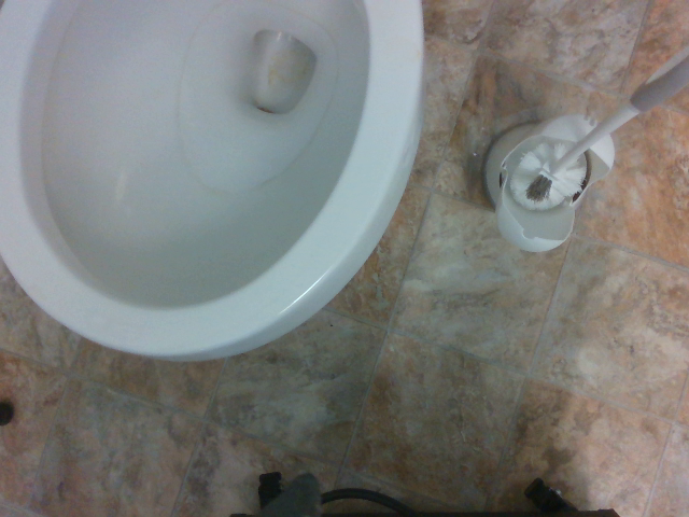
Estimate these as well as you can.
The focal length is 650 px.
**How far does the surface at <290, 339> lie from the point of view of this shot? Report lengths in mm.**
892 mm

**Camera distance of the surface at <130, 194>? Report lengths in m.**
0.642 m

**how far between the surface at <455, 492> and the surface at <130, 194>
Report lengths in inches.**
22.5 in

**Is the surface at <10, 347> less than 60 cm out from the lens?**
no

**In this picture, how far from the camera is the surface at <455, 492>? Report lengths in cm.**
87.7 cm

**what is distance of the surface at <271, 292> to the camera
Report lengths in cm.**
52.0 cm

